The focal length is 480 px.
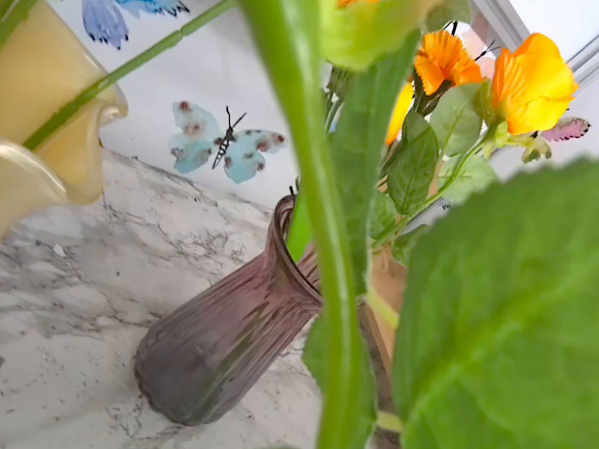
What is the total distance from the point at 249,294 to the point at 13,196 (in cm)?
17.0

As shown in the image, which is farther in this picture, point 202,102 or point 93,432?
point 202,102

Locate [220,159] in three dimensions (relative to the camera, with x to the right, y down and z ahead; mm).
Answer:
(-98, -75, 665)

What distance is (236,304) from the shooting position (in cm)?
36.3

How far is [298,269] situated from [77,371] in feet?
0.718

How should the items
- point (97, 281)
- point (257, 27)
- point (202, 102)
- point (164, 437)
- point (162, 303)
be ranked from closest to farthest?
1. point (257, 27)
2. point (164, 437)
3. point (97, 281)
4. point (162, 303)
5. point (202, 102)

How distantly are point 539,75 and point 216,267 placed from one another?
40.3cm

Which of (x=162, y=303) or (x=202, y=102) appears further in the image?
(x=202, y=102)

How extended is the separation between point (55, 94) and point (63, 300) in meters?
0.228

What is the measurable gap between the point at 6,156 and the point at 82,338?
265 mm

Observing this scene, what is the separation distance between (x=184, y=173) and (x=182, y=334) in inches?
12.34

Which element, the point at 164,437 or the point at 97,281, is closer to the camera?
the point at 164,437

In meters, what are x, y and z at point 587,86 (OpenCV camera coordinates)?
(0.466, -0.206, 0.753)

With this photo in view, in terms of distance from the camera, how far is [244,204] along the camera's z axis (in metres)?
0.715

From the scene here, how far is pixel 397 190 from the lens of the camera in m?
0.375

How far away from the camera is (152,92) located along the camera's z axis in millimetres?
575

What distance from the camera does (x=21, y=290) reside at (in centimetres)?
43.0

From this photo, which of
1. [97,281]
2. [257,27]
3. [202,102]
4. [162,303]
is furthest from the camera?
[202,102]

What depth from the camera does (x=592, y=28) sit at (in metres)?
0.695

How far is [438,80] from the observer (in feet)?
1.254

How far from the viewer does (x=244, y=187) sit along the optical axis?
70.8 centimetres

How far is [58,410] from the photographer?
38.8 centimetres

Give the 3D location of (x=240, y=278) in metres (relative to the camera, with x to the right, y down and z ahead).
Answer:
(-0.044, 0.042, 0.382)
